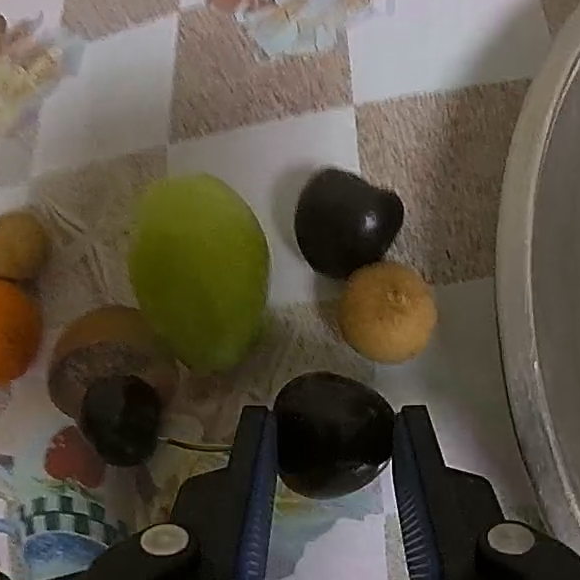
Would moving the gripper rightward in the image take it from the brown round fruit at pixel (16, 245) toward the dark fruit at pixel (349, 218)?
yes
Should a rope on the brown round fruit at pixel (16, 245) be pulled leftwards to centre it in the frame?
no
